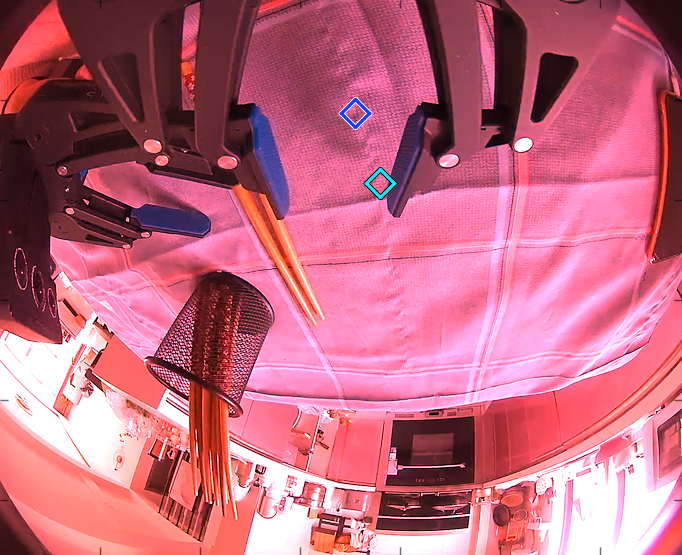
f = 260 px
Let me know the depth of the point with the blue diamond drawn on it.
112 millimeters

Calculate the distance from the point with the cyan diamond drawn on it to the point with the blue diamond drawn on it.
42 millimeters

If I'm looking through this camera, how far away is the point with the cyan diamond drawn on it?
137 millimeters

